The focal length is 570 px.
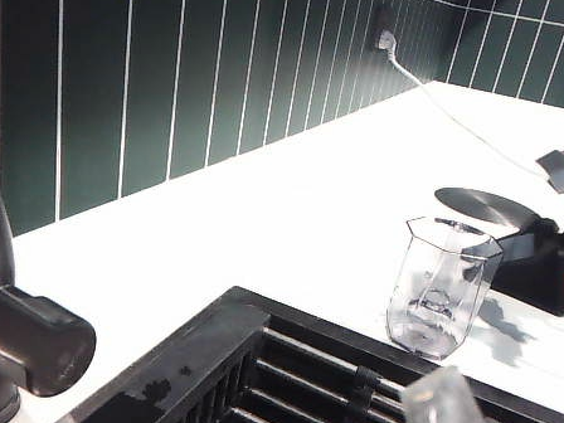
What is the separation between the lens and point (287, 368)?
48.3cm

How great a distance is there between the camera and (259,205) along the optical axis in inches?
29.61

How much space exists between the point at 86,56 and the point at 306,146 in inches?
21.07

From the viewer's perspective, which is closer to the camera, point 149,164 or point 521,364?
point 521,364

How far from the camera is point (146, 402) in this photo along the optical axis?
14.35 inches

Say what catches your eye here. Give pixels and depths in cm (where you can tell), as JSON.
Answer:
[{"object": "counter", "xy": [285, 214], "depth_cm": 73.8}, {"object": "white cable", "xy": [460, 124]}]

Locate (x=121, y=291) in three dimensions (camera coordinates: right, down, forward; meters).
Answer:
(-0.139, 0.069, 0.494)

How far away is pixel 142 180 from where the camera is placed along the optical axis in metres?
0.562

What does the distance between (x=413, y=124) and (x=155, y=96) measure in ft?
3.204

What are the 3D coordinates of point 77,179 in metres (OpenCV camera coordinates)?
(-0.170, -0.027, 0.476)

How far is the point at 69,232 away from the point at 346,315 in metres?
0.253

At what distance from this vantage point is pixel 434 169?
3.550ft

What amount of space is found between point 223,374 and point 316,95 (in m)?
0.610

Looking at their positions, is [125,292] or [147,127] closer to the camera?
[125,292]

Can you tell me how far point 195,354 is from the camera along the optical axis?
42.0 centimetres

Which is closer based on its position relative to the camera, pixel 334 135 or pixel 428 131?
pixel 334 135

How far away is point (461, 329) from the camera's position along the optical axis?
0.476 metres

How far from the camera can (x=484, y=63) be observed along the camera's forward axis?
1.864 meters
